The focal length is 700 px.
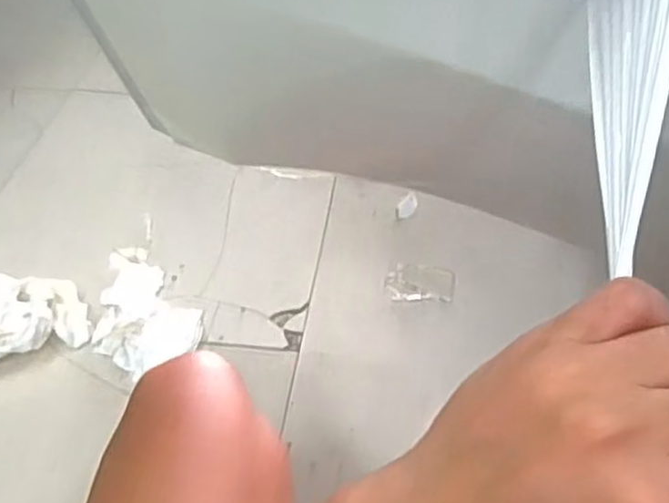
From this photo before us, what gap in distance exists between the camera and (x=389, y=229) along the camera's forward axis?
1244 mm

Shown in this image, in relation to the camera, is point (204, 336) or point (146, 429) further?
point (204, 336)

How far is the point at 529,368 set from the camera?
220 mm

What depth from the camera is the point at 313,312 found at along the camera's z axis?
1124 millimetres

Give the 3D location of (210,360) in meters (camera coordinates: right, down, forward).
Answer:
(-0.121, 0.105, 0.720)

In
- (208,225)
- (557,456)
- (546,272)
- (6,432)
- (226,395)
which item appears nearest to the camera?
(557,456)

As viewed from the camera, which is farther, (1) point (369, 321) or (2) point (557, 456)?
(1) point (369, 321)

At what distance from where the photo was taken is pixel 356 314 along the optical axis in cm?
111.4

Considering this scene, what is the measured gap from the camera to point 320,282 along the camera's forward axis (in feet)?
3.829

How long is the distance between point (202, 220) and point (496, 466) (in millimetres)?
1111

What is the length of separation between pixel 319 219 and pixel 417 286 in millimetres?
238

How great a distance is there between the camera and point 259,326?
1105 mm

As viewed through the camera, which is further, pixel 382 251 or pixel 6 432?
pixel 382 251

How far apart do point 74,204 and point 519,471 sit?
3.996ft

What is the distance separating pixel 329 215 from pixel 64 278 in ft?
1.464

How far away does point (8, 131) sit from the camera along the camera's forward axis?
4.772 ft

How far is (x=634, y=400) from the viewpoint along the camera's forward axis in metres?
0.204

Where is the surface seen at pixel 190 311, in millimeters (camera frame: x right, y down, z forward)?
(-221, 89, 1128)

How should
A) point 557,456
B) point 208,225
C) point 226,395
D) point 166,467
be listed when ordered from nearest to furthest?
point 557,456 < point 166,467 < point 226,395 < point 208,225

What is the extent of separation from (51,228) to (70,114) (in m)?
0.332

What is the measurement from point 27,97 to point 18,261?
1.663ft

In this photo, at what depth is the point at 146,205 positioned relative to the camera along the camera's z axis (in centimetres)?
130.4

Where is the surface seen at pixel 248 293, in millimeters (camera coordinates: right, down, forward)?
(-137, 65, 1157)
